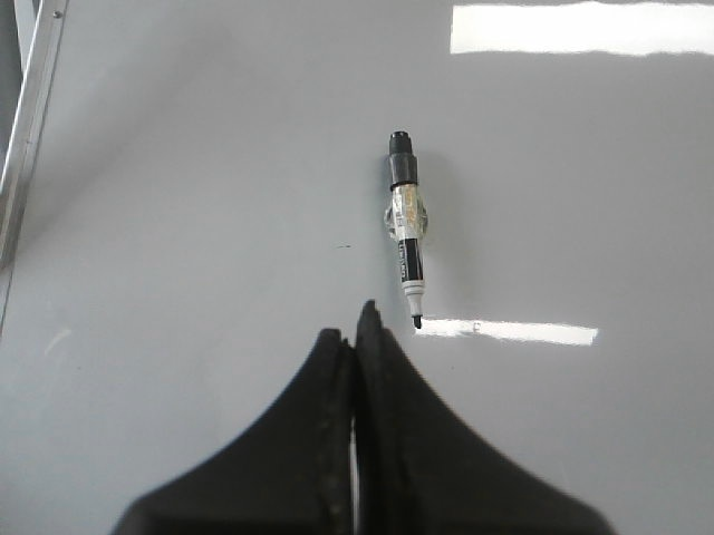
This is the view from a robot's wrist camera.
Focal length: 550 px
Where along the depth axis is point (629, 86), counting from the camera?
~16.1 inches
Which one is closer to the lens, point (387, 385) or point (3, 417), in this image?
point (387, 385)
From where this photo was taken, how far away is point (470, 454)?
~2.9 inches
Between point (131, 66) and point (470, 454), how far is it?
~17.2 inches
